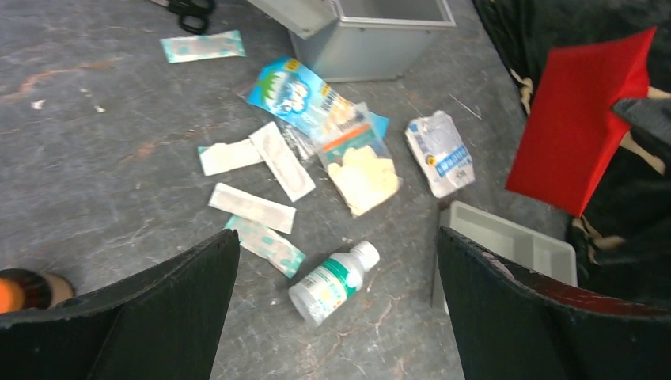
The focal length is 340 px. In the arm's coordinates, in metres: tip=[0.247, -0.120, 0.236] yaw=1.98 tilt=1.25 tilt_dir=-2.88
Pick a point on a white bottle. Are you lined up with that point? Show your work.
White bottle: at (331, 283)
Where the gripper would land, going straight down: (250, 277)
Error right in the picture ≈ 0.072 m
Error up in the picture ≈ -0.006 m
Picture right, in the arm's axes = (cos(yaw), sin(yaw)) = (cos(1.98), sin(1.98)) = (-0.398, 0.917)
Picture up, in the arm's axes = (-sin(yaw), cos(yaw)) = (-0.917, -0.398)
Move = error right * picture right + error up * picture up = 0.072 * (-0.398, 0.917) + (-0.006) * (-0.917, -0.398) = (-0.023, 0.068) m
New position = tip + move = (0.247, -0.120) + (-0.023, 0.068) = (0.224, -0.052) m
Distance to move = sqrt((-0.023)^2 + 0.068^2) = 0.072 m
Lined up (within 0.02 m)? 0.072 >= 0.02, so no
